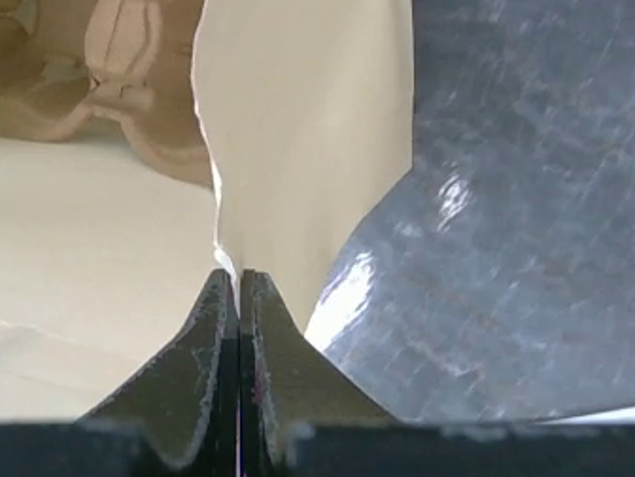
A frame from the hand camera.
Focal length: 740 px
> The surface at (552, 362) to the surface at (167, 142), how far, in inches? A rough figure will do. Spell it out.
nine inches
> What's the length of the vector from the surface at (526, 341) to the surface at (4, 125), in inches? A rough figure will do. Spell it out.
eleven inches
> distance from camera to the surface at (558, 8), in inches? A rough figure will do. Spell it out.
fourteen inches
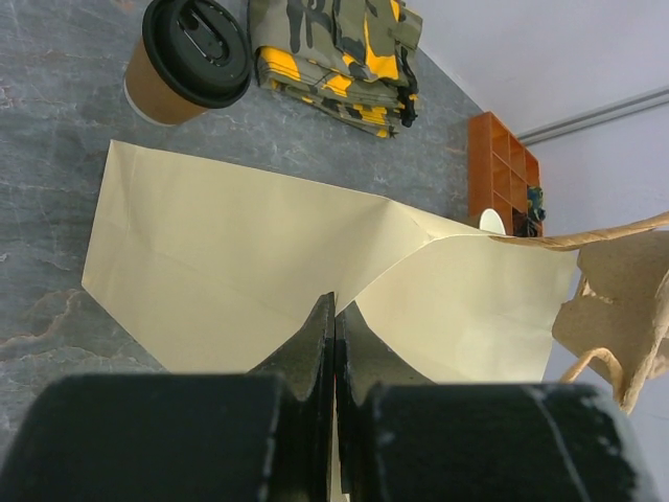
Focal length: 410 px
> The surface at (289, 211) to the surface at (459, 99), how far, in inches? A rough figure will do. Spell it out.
thirty-one inches
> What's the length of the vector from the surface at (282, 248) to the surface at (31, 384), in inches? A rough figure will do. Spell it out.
ten inches
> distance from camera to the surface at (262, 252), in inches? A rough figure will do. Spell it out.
seven inches
